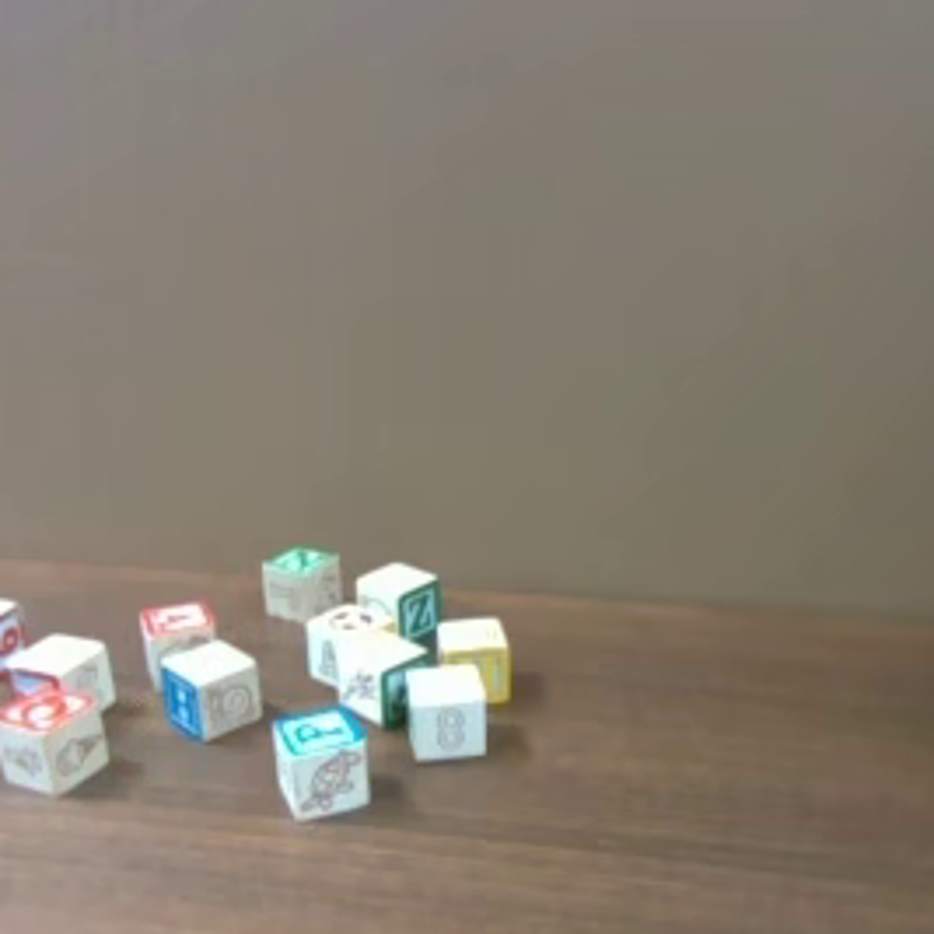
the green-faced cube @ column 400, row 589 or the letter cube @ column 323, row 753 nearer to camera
the letter cube
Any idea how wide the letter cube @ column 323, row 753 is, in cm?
3.5 cm
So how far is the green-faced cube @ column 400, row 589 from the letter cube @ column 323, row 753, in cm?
14.1 cm
